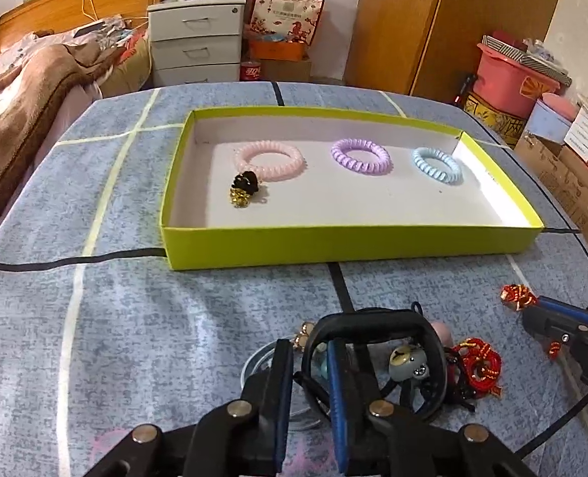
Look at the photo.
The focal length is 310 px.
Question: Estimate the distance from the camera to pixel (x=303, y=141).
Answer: 277 mm

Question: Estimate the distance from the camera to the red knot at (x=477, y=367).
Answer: 137 mm

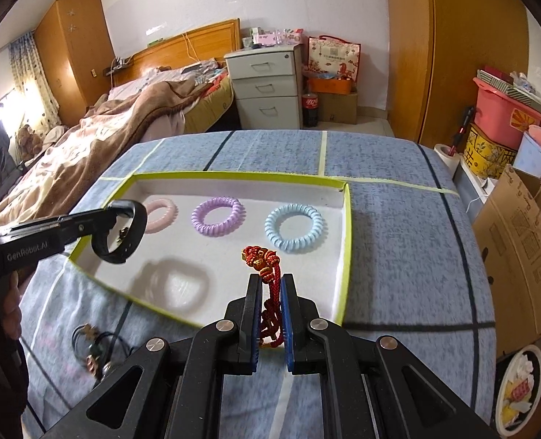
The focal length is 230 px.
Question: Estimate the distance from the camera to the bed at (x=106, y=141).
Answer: 674 mm

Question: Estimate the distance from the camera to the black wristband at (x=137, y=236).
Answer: 144 mm

